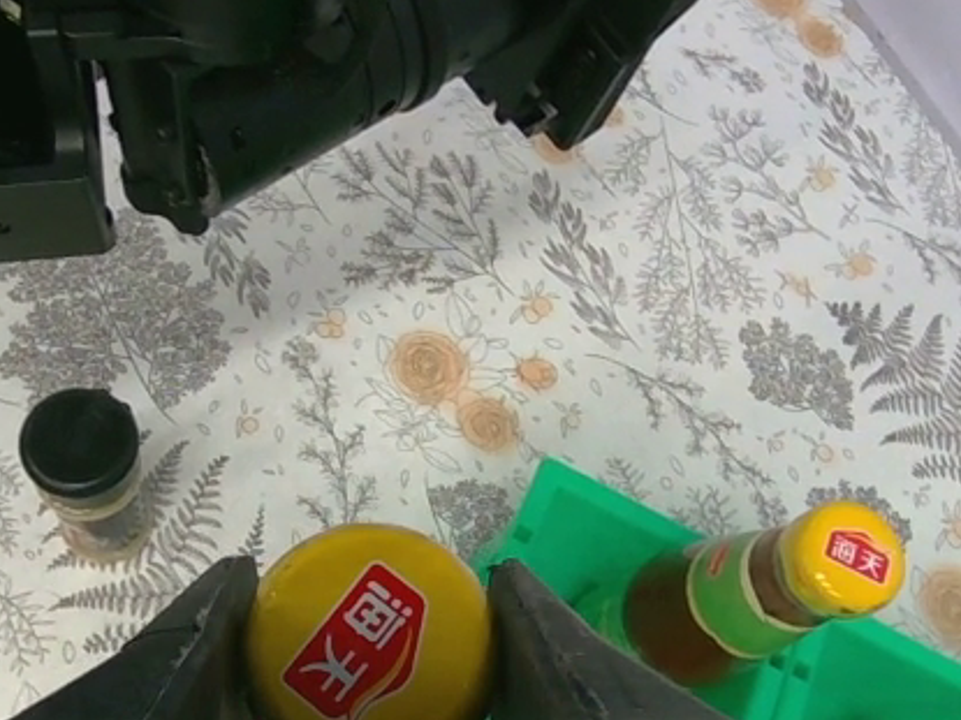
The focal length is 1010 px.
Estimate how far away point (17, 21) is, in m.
0.235
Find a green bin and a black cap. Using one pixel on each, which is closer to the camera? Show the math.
Green bin: pixel (869, 698), depth ≈ 42.9 cm
Black cap: pixel (82, 461), depth ≈ 34.5 cm
Compare the depths: 34.5 < 42.9
Answer: black cap
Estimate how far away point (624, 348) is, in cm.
51.7
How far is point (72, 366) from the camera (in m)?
0.467
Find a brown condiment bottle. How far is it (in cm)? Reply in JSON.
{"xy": [369, 658], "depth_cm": 12.3}
